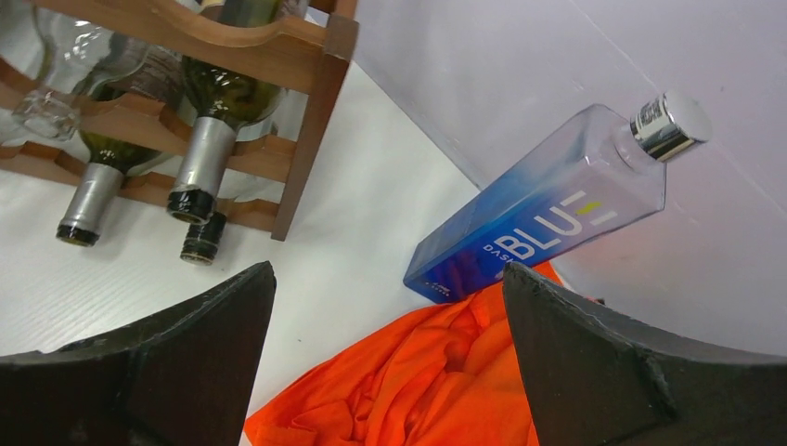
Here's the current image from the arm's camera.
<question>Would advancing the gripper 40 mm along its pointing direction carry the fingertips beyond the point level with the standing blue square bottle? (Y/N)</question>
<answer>N</answer>
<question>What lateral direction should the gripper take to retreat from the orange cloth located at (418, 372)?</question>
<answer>Left</answer>
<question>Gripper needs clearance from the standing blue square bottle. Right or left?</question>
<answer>Left</answer>
